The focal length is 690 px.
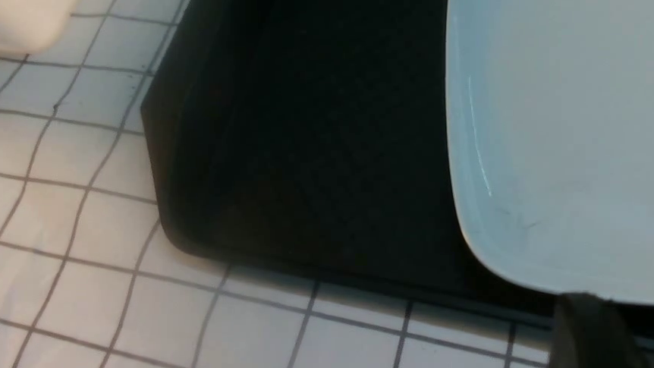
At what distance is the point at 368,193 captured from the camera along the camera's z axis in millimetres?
361

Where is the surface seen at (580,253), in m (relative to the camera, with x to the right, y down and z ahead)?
(0.119, 0.032, 0.316)

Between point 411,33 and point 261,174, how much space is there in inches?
4.73

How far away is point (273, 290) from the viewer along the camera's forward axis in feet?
1.167

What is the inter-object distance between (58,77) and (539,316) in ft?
1.093

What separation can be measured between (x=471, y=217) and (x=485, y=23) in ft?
0.400

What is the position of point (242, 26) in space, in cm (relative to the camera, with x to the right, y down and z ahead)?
(-5.0, -9.4, 41.3)

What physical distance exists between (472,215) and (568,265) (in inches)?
1.96

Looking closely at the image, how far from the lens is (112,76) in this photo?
44.4cm

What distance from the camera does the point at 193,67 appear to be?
38.7cm

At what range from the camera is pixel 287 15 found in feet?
1.408

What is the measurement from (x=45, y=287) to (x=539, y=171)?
10.75 inches

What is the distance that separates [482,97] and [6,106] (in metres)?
0.303

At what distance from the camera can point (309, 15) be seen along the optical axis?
0.425 metres

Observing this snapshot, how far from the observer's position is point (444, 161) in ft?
1.169

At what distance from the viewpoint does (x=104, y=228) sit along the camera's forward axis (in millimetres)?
399

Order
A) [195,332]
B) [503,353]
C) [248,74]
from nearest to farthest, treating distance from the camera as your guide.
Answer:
[503,353] → [195,332] → [248,74]

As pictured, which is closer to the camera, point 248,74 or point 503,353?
point 503,353

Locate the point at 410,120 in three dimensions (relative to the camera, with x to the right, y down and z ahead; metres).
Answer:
(0.045, -0.035, 0.373)

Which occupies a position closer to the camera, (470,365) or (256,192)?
(470,365)

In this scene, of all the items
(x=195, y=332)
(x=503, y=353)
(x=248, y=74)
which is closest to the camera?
(x=503, y=353)

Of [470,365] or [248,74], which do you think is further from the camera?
[248,74]

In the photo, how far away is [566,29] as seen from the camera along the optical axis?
36.8 centimetres
